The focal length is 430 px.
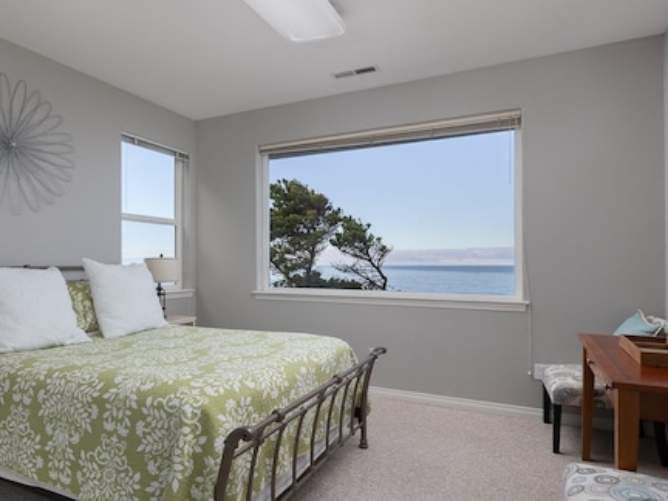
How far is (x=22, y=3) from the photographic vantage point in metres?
2.46

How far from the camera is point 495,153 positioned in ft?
11.6

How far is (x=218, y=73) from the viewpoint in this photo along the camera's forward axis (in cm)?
344

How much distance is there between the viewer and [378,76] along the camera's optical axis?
3.56 meters

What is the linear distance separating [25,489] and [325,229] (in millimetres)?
2975

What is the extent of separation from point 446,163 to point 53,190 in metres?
3.10

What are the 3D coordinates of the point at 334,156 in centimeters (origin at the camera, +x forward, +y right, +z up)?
(411, -1, 87)

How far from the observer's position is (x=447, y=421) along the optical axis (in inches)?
124

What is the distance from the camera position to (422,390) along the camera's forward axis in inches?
140

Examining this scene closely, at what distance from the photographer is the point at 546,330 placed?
3.23 m

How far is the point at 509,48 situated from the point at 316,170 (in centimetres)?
185

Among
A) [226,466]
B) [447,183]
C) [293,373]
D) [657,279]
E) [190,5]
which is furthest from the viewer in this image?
[447,183]

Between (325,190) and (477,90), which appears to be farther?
(325,190)

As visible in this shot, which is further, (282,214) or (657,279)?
(282,214)

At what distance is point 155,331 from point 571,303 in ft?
9.58

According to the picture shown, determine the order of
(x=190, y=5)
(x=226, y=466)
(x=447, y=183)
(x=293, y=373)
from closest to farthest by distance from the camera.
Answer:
(x=226, y=466) < (x=293, y=373) < (x=190, y=5) < (x=447, y=183)

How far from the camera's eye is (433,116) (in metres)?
3.59

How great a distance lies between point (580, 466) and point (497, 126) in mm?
2648

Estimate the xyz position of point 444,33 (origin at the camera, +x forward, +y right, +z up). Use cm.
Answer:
(294, 71, 142)

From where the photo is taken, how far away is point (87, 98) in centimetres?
339

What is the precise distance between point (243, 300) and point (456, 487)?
2647 mm

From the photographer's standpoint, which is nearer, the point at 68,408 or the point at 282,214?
the point at 68,408

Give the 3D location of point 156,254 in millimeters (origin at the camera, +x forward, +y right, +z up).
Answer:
(4131, -1741, -42)
